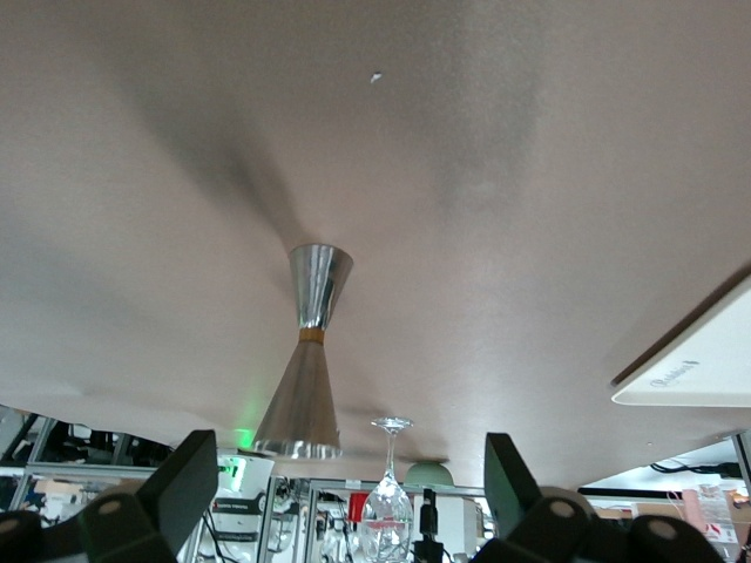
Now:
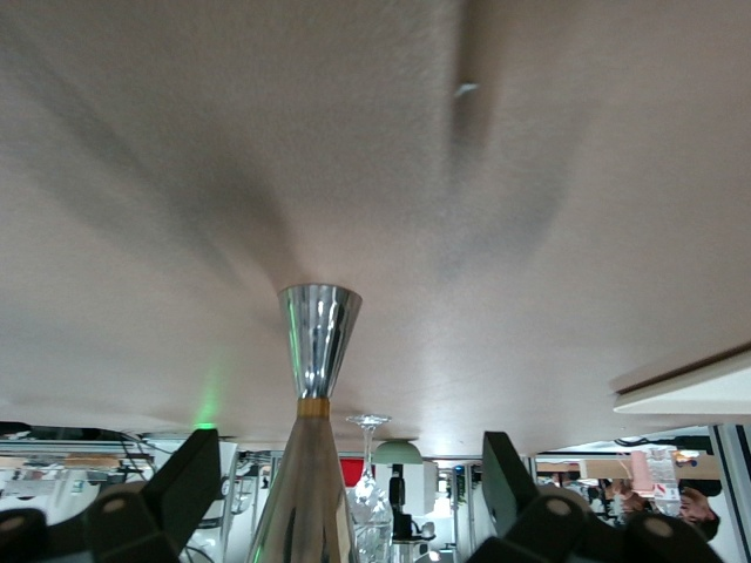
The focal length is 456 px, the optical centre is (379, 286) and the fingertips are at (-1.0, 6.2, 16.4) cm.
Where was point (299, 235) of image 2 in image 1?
[296, 187]
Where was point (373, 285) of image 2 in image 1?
[369, 245]
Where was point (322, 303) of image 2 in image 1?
[322, 258]
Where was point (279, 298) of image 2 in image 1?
[289, 259]
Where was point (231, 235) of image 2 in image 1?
[239, 185]
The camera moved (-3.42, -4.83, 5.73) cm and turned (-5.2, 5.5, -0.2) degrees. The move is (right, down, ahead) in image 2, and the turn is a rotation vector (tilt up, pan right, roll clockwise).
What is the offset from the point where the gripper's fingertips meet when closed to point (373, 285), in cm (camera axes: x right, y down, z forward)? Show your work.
Same point in image 1: (369, 245)
Lens distortion: small
With the camera's turn undone = (369, 245) rotated by (5.2, -5.5, 0.2) degrees = (325, 202)
Parallax in y = 202 - 285 = -83 px
Pixels from centre = 202 - 286 = -84 px
Depth = (focal length * move down - pixels from centre * move ahead) / parallax = (456 * (-4.83) - (-84) * 5.73) / (-83) = (-2202.48 - (-481.32)) / (-83) = -1721.16 / (-83) = 20.7 cm
Right of the camera = (x - centre x) * depth / focal length = (373 - 379) * 20.7 / 456 = -0.3 cm
Down from the camera = (y - centre y) * depth / focal length = (285 - 286) * 20.7 / 456 = 0.0 cm
Offset = (right, down, depth) - fingertips = (-0.3, 0.0, 20.7) - (-1.0, 6.2, 16.4) = (0.7, -6.2, 4.3) cm
Would the fingertips close on that exact spot? no
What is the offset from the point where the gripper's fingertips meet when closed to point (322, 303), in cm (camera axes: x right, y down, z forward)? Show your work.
Same point in image 1: (322, 258)
Lens distortion: small
With the camera's turn undone = (322, 258) rotated by (5.2, -5.5, 0.2) degrees = (276, 215)
Parallax in y = 215 - 303 = -88 px
Pixels from centre = 215 - 286 = -71 px
Depth = (focal length * move down - pixels from centre * move ahead) / parallax = (456 * (-4.83) - (-71) * 5.73) / (-88) = (-2202.48 - (-406.83)) / (-88) = -1795.65 / (-88) = 20.4 cm
Right of the camera = (x - centre x) * depth / focal length = (322 - 379) * 20.4 / 456 = -2.5 cm
Down from the camera = (y - centre y) * depth / focal length = (303 - 286) * 20.4 / 456 = 0.8 cm
Offset = (right, down, depth) - fingertips = (-2.5, 0.8, 20.4) - (-1.0, 6.2, 16.4) = (-1.5, -5.4, 4.0) cm
Would the fingertips close on that exact spot? no
